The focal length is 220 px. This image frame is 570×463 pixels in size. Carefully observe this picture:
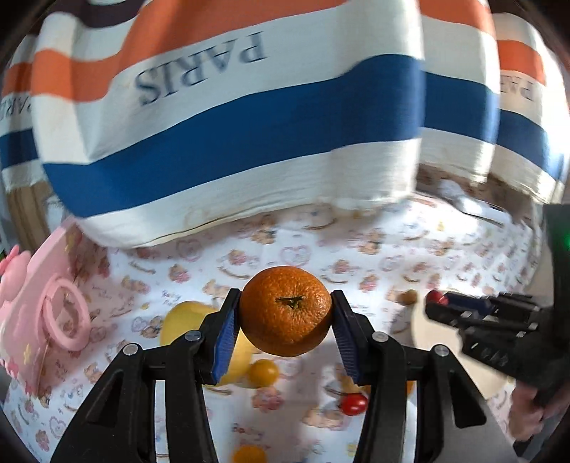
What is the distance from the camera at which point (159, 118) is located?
0.505 feet

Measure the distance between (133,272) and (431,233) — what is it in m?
0.414

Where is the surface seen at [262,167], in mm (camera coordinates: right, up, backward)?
(-18, 58, -175)

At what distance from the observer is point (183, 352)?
0.064 m

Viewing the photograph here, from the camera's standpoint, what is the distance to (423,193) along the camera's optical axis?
289mm

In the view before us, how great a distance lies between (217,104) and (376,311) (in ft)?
1.013

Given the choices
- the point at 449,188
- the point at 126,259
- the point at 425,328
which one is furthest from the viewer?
the point at 449,188

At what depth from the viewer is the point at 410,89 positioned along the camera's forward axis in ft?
0.335

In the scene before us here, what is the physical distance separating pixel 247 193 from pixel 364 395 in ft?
0.718

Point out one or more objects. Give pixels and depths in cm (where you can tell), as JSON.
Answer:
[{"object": "pink toy box", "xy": [39, 310]}, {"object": "orange mandarin", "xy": [286, 310], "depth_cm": 9.5}, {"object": "striped cushion marked PARIS", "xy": [232, 118], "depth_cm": 15.7}]

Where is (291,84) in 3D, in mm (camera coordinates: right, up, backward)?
(6, 124, -145)

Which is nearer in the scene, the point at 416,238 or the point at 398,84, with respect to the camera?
the point at 398,84

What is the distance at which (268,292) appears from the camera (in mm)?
100

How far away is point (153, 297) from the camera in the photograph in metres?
0.268

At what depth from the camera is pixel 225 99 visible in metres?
0.151

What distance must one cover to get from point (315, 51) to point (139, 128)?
17.0cm

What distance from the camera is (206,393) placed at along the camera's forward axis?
16.5 centimetres

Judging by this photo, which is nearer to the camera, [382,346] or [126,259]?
[382,346]
